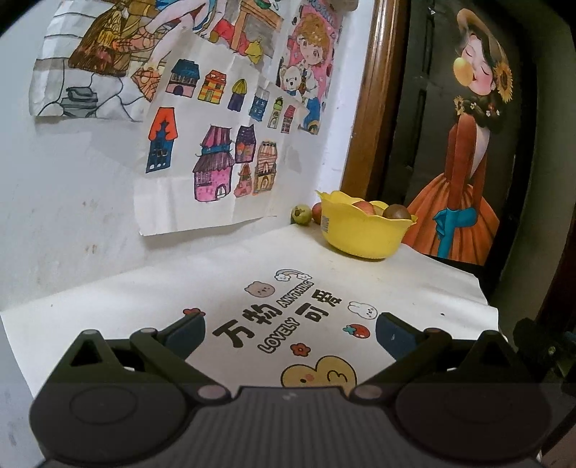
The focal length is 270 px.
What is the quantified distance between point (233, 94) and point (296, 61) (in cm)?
21.9

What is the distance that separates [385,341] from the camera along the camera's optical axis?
0.123 m

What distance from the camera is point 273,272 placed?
388 millimetres

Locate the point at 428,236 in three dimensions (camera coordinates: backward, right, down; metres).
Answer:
(-1.009, 0.579, -0.052)

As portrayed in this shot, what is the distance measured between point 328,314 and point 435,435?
0.891 ft

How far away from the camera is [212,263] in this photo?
0.369 metres

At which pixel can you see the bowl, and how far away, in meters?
(363,234), 0.475 meters

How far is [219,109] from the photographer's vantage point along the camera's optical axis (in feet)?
1.099

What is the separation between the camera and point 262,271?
385 mm

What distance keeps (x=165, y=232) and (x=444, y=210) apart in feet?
3.439

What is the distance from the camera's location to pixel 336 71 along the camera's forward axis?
63.9 centimetres

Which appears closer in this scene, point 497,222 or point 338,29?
point 338,29

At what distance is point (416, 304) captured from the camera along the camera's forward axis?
1.238 feet

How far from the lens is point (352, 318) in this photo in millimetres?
307

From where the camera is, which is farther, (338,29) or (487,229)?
(487,229)

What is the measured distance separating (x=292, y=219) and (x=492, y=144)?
1.016 m

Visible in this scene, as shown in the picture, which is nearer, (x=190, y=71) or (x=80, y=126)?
(x=80, y=126)

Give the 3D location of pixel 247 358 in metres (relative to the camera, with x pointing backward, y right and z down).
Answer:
(-0.211, -0.036, 0.093)
